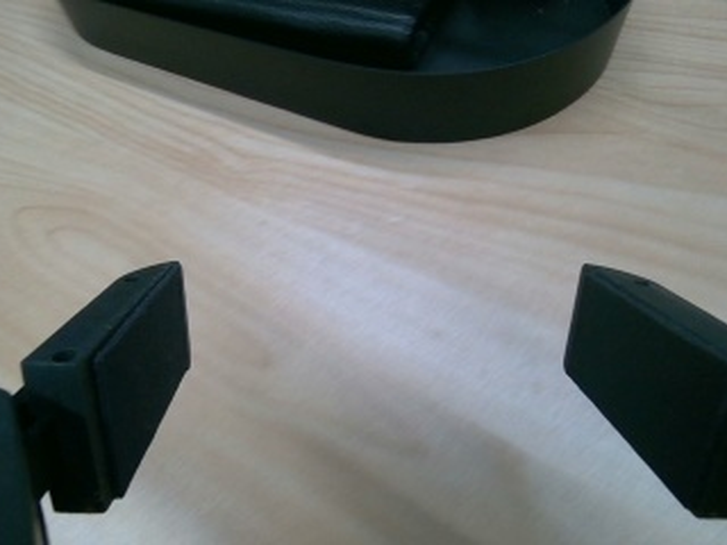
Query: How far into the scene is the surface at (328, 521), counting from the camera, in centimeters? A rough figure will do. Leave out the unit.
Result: 12
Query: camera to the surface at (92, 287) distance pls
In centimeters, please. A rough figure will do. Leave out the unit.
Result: 16
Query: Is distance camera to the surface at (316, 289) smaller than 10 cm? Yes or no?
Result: No.
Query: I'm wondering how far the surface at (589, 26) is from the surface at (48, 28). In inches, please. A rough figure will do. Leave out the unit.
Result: 11
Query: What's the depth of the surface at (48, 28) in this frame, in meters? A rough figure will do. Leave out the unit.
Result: 0.26
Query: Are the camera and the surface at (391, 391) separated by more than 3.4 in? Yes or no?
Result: Yes.
